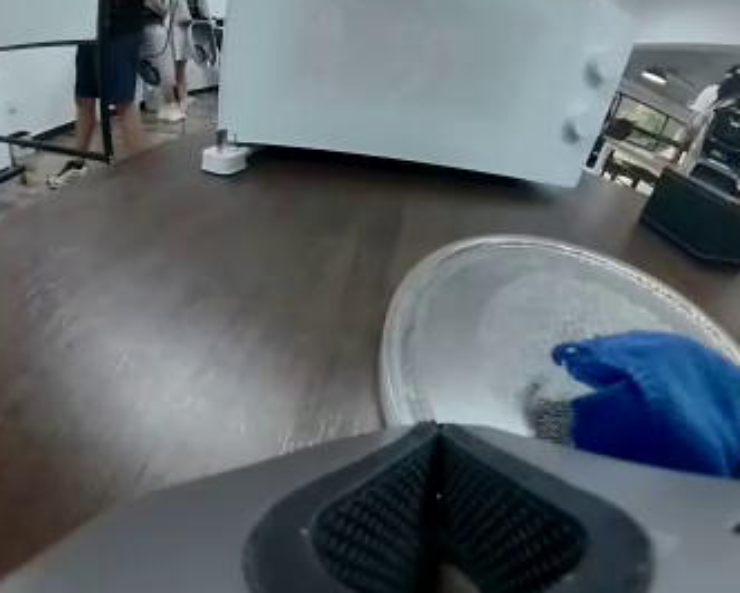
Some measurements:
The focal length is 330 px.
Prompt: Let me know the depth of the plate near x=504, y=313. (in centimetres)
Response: 18.2 cm

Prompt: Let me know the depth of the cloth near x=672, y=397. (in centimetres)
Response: 8.3 cm

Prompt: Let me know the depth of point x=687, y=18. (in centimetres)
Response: 203.4 cm

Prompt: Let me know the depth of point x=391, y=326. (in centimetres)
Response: 16.3 cm

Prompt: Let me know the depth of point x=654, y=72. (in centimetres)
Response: 325.9 cm

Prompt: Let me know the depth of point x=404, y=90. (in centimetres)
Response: 29.2 cm

